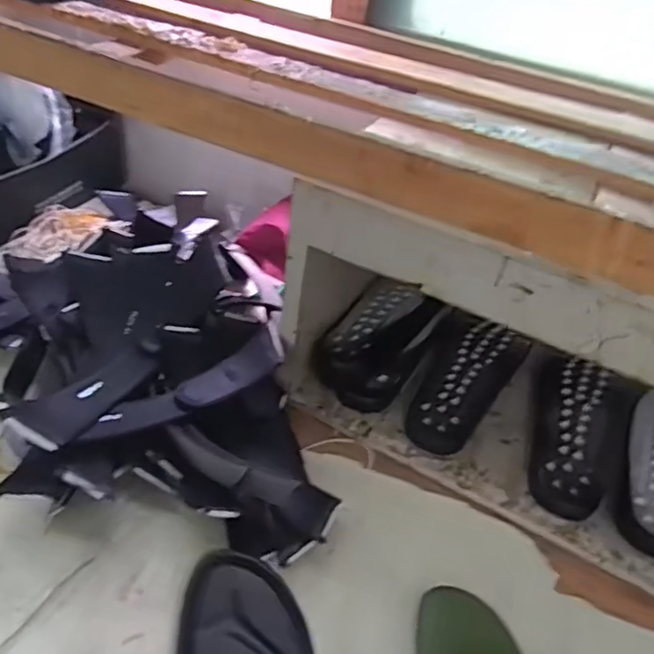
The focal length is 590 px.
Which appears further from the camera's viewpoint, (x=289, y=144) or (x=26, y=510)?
(x=26, y=510)

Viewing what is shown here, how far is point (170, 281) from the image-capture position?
59.3 centimetres

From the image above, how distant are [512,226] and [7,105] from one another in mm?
786

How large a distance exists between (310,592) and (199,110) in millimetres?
404

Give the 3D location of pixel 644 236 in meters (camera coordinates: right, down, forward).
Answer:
(0.191, -0.055, 0.359)

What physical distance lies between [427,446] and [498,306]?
214 mm

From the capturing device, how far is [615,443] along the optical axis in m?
0.65

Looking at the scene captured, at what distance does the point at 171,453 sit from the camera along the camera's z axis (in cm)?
54.0

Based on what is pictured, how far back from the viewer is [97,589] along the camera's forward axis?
49.2cm

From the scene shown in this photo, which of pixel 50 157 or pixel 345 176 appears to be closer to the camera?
pixel 345 176

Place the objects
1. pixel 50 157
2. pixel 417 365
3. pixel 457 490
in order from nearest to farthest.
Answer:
pixel 457 490 < pixel 417 365 < pixel 50 157

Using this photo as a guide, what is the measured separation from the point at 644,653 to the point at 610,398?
268 mm

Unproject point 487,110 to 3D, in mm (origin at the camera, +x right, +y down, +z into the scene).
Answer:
(132, -179, 483)

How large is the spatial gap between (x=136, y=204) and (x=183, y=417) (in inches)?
19.31

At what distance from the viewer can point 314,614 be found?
49.0cm

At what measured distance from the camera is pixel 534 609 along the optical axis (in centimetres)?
51.7

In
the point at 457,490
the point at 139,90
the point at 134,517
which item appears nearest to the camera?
the point at 139,90

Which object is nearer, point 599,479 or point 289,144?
point 289,144

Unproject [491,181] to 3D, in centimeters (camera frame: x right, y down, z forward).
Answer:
(10.7, -9.5, 38.4)

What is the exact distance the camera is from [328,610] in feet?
1.63

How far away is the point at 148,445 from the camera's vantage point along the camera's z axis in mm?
532

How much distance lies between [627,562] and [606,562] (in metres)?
0.02

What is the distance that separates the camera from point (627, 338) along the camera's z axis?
1.414 feet
